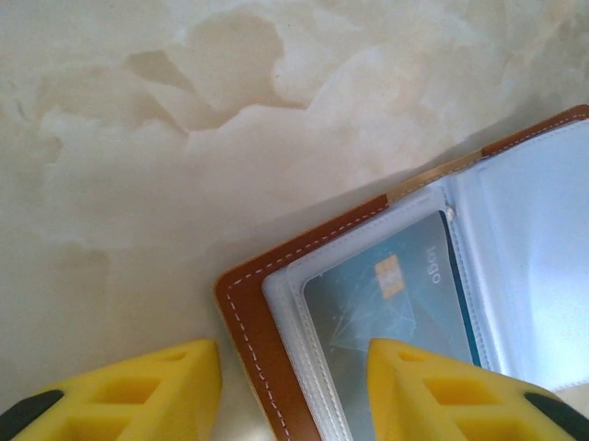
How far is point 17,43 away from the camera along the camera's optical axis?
73 mm

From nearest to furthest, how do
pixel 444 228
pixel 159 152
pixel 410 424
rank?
pixel 410 424 < pixel 159 152 < pixel 444 228

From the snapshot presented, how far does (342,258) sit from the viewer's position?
9.5cm

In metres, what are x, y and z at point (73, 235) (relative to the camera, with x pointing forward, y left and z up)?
(0.079, 0.047, -0.003)

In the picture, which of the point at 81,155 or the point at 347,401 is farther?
the point at 347,401

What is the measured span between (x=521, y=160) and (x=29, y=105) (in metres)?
0.142

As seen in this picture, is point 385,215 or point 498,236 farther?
point 498,236

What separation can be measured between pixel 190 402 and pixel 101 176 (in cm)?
5.2

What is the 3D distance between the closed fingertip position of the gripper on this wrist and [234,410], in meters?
0.022

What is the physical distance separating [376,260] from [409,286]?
0.015 meters

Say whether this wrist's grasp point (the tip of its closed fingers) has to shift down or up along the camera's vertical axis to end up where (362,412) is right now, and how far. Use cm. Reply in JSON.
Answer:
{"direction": "down", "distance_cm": 1.9}

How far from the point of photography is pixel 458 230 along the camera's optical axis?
0.377 feet

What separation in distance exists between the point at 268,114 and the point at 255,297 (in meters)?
0.048

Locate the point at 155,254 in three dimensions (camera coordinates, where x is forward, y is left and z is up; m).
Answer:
(0.087, 0.032, -0.008)

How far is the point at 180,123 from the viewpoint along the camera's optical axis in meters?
0.087

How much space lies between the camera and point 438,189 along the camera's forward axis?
0.111m

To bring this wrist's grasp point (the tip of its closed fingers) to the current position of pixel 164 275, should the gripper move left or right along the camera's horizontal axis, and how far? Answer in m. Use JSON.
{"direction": "left", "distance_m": 0.031}

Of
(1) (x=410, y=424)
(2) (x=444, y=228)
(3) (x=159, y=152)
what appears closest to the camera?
(1) (x=410, y=424)

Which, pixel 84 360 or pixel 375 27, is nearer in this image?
pixel 84 360

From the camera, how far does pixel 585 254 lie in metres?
0.130

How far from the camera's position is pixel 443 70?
123 mm

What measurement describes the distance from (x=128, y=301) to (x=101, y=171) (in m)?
0.031

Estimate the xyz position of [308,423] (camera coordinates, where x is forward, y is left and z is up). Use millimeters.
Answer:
(98, -6, -55)

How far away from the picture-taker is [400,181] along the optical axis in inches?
4.64

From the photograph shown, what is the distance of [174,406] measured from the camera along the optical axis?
6.4 centimetres

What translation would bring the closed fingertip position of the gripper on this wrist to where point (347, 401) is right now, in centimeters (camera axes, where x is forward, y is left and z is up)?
(0.6, -1.6, -1.5)

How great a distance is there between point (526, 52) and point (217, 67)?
0.127 meters
